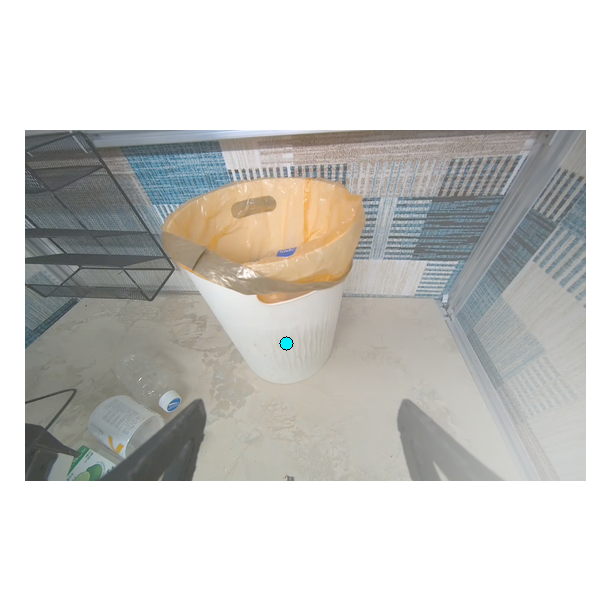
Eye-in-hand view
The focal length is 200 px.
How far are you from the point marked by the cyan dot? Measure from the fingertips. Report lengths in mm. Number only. 205
